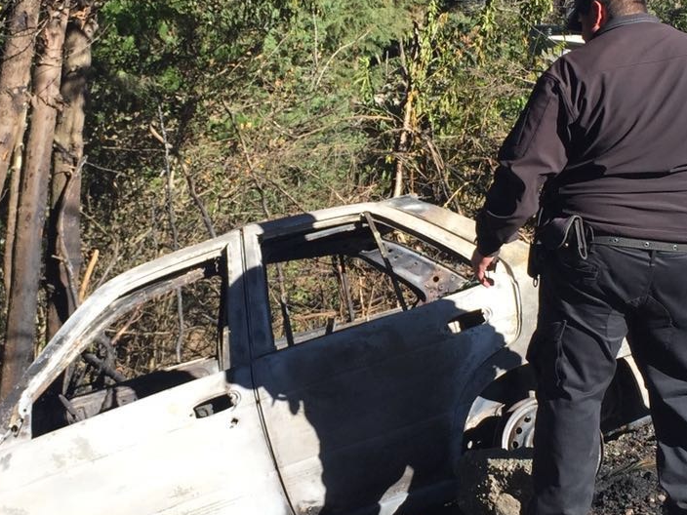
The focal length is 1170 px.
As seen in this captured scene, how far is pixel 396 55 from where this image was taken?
458 inches

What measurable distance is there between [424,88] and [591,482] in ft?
19.8

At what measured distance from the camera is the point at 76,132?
764 centimetres

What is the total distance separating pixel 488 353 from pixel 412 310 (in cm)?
37

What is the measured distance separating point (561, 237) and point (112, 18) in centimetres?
587

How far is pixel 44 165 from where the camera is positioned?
6.79 metres

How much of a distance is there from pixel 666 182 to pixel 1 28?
4941 millimetres

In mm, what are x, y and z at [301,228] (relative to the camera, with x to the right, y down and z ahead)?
(-184, -126, 5060)

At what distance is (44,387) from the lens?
466 cm

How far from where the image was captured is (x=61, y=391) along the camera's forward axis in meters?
5.25

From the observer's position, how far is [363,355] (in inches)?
193

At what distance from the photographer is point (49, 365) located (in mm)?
4665

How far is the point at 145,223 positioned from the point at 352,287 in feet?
6.55

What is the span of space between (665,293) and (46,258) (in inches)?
194

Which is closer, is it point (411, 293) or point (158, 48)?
point (411, 293)

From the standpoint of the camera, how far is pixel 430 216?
5308 millimetres

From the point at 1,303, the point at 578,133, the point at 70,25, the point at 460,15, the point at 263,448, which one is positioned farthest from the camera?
the point at 460,15

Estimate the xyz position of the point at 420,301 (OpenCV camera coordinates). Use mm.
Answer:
(349, 201, 5341)

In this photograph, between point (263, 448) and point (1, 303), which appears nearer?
point (263, 448)

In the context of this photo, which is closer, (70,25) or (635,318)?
(635,318)

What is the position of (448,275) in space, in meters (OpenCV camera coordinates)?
(0.47, 0.08, 5.30)

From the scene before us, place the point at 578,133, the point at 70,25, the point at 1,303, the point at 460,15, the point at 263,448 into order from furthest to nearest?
the point at 460,15
the point at 1,303
the point at 70,25
the point at 263,448
the point at 578,133

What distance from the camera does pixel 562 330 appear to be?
3.98 metres
